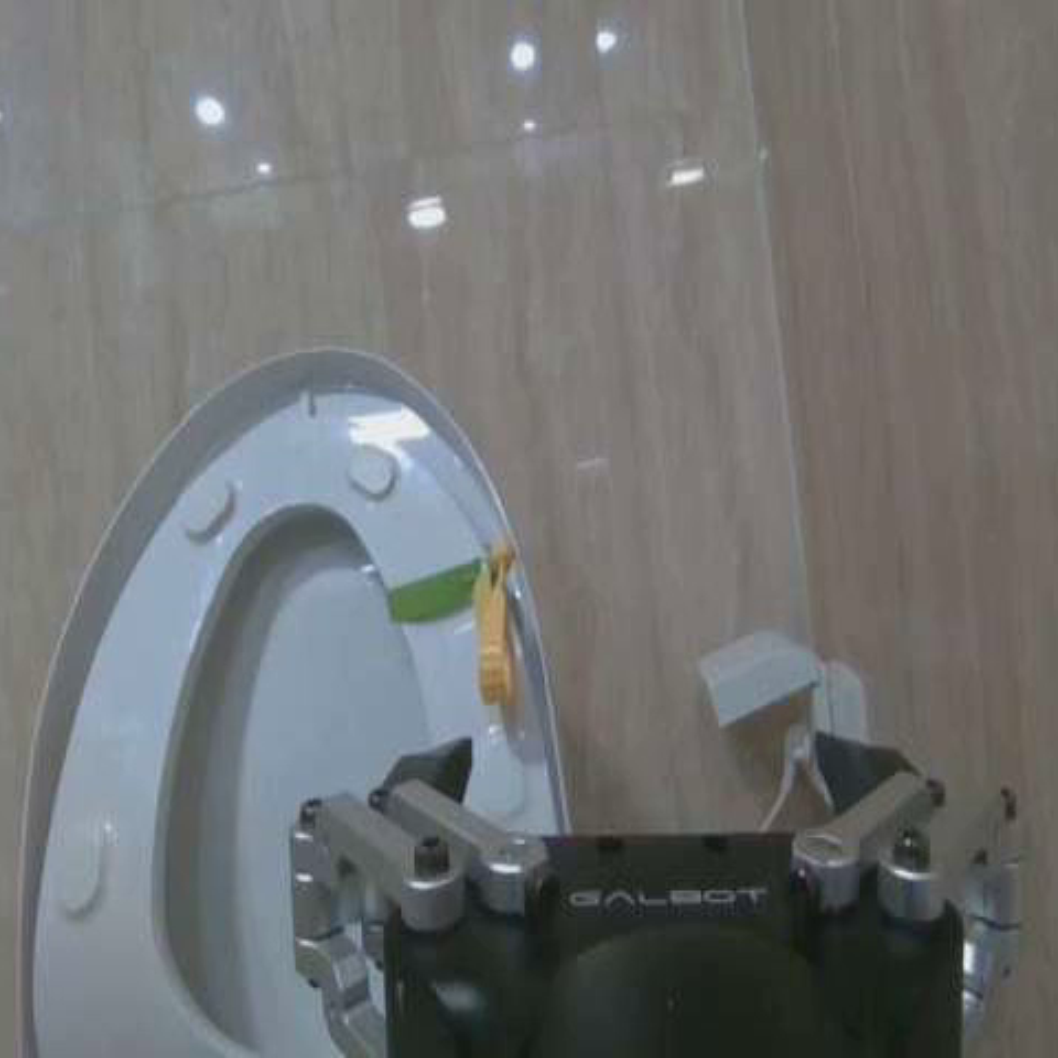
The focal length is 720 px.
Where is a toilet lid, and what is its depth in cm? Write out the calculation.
Pixel: (243, 673)
Edge pixels: (42, 704), (549, 704)
Size in the image = 549 − 42 = 507 px
Real size ≈ 37.1 cm
Depth = focal length × real size ÷ size in the image = 720 × 37.1 ÷ 507 = 52.7 cm
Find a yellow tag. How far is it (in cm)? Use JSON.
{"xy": [492, 596], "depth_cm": 50.2}
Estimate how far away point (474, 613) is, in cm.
52.9
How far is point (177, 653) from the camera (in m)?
0.531
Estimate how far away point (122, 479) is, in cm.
82.9
